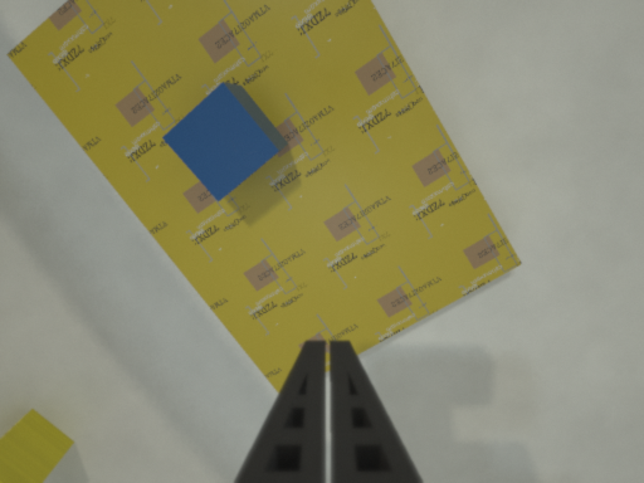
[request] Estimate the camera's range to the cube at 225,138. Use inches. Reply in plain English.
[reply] I'd say 7.3 in.
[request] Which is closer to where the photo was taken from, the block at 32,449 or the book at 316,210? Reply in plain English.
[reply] Looks like the book.
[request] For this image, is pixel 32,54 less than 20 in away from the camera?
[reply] Yes
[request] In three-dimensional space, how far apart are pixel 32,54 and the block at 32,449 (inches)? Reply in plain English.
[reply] approx 9.8 in
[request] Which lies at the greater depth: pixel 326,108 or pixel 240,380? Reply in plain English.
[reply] Pixel 240,380 is more distant.
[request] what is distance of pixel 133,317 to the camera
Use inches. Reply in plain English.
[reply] The depth is 11.2 in.
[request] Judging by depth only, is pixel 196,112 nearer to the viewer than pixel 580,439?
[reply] Yes
